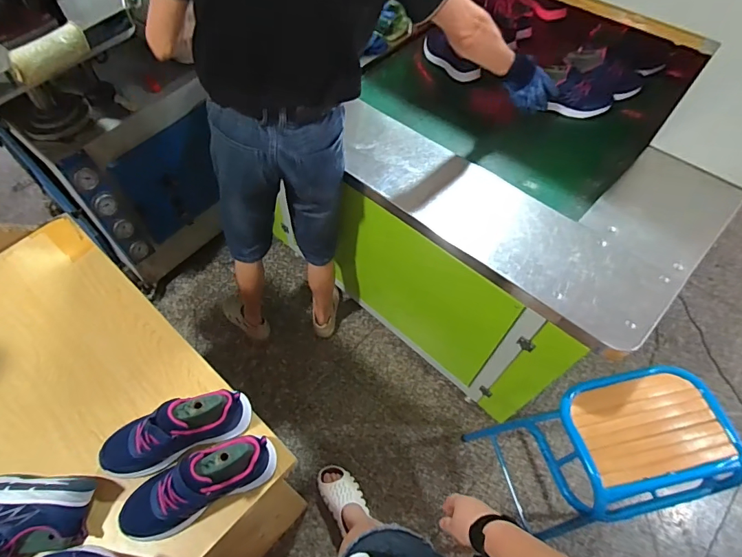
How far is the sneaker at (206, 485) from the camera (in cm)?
63.6
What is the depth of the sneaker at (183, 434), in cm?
67.1
